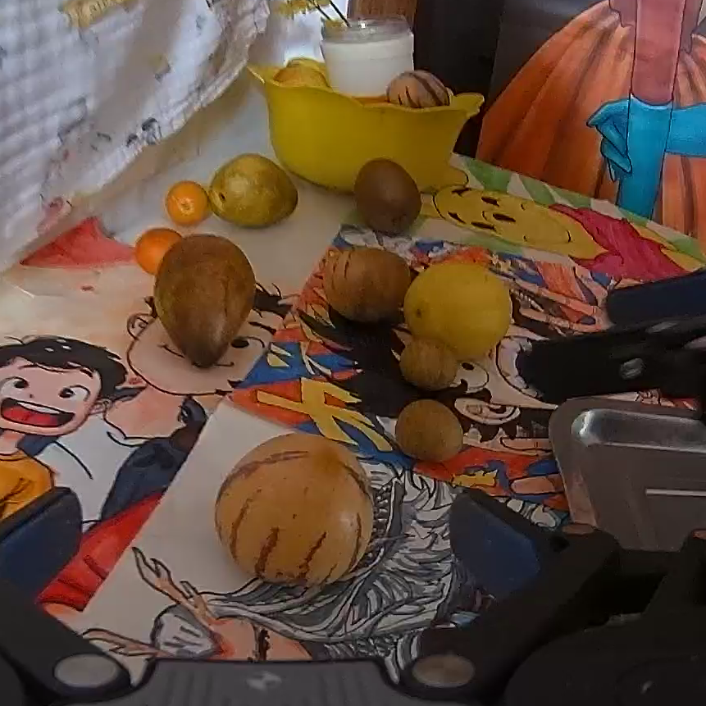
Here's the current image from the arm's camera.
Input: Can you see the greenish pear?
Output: Yes.
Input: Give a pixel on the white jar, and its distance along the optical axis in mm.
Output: (366, 54), 459 mm
